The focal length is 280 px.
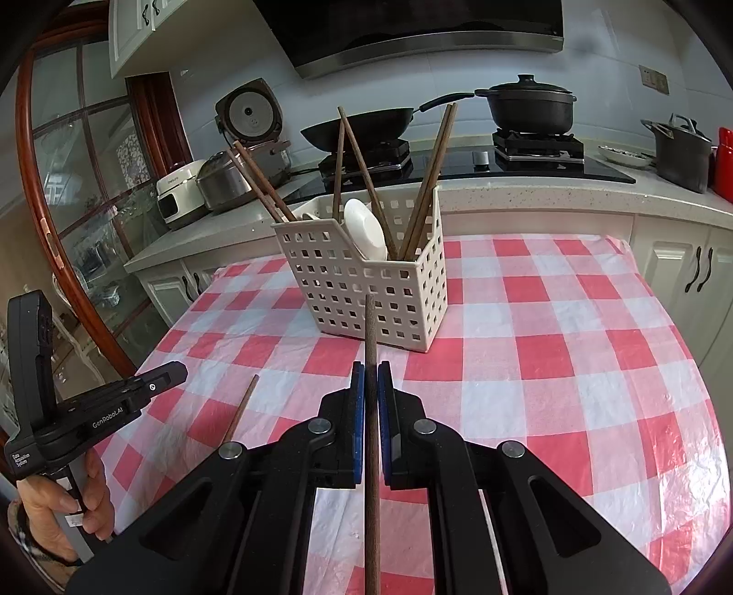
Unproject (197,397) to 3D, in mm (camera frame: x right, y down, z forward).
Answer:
(-216, 120, 295)

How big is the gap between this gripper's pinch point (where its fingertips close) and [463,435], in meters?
0.124

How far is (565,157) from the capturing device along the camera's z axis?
1.559 feet

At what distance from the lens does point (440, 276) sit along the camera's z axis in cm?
28.2

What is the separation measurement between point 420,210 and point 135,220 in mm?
1578

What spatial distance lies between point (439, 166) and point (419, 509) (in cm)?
28.4

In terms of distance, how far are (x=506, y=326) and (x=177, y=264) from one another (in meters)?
0.862

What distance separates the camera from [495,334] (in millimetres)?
277

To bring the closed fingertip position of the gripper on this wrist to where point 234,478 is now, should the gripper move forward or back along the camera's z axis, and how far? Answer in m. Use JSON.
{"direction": "back", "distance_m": 0.073}

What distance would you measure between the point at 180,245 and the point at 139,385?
25.38 inches

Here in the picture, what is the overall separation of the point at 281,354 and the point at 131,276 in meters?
1.213

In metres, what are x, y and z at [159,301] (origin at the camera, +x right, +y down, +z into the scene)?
(-0.811, -0.005, 0.884)

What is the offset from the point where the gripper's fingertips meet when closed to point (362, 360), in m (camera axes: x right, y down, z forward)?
(-0.008, 0.024, 0.165)

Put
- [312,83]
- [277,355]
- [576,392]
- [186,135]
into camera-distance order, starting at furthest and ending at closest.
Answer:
[186,135] > [312,83] > [277,355] > [576,392]

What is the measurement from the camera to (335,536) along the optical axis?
15.1 cm

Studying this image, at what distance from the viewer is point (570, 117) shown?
1.395 feet

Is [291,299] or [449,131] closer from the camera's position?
[449,131]

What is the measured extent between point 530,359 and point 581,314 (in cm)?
10.1

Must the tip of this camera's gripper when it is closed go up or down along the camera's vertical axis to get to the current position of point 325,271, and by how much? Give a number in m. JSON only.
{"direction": "up", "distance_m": 0.068}

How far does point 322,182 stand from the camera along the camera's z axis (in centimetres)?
67.4

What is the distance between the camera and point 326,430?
78 mm

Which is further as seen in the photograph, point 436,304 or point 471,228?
point 471,228

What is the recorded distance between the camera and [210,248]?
0.616 metres

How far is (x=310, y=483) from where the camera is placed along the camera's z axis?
0.063 m

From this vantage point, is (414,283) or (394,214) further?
(394,214)

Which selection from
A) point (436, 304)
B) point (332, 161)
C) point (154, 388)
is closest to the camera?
point (154, 388)

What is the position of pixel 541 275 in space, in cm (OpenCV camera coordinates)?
(23.6, -3.7, 33.3)
